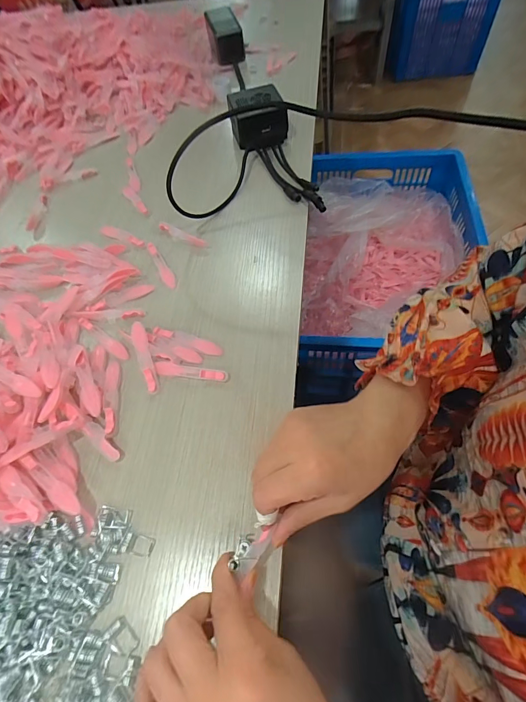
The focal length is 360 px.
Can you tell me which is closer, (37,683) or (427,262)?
(37,683)

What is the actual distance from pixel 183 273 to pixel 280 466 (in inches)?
10.73

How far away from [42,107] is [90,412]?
1.966 ft

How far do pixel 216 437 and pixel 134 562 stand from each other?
0.112 meters

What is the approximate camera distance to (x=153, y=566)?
0.898 feet

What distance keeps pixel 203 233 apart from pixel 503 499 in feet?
1.318

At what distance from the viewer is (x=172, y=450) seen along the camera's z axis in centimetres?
31.9

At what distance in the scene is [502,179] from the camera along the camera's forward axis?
4.853ft

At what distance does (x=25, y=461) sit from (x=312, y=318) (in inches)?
27.25

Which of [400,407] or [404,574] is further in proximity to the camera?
[404,574]

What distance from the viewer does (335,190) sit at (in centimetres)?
107.4

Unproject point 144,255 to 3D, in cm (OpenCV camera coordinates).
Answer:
(-14.6, -11.8, 44.6)

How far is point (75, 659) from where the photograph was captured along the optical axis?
0.243 m

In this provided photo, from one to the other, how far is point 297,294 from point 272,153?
0.270 meters

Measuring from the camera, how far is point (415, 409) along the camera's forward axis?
271 mm

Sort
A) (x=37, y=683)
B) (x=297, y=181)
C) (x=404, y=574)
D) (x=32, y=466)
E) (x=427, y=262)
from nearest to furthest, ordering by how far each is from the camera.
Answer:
(x=37, y=683)
(x=32, y=466)
(x=404, y=574)
(x=297, y=181)
(x=427, y=262)

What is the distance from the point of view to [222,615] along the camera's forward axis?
8.45 inches

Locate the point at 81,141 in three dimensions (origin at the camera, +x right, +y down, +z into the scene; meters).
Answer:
(-0.303, -0.348, 0.598)

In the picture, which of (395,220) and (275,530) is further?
(395,220)

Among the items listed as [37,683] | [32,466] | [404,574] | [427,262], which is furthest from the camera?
[427,262]

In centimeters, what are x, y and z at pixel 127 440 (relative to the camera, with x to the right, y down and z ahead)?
(-12.3, 8.1, 32.7)

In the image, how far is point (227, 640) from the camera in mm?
200

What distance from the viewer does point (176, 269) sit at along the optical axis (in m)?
0.428
